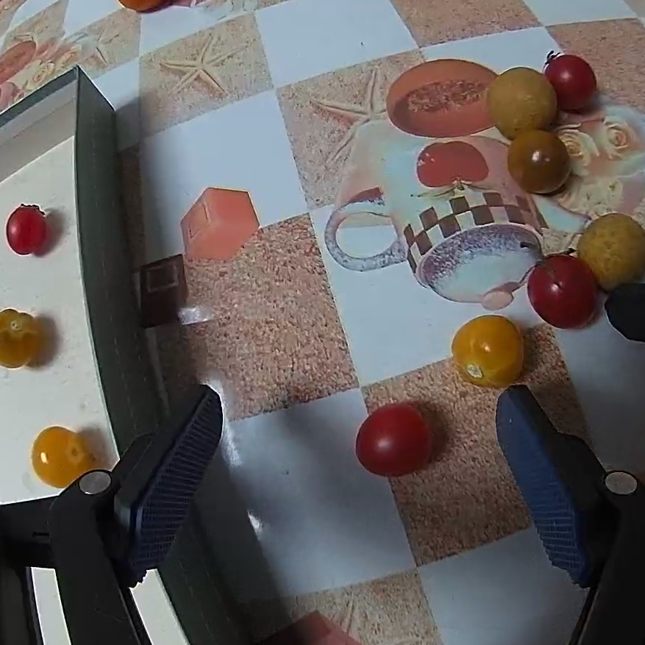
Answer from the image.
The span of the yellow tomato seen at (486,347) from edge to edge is 21 mm.
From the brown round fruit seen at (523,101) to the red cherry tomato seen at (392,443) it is 120 mm.
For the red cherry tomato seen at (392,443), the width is 21 mm.
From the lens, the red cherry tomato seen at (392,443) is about 116 mm away.
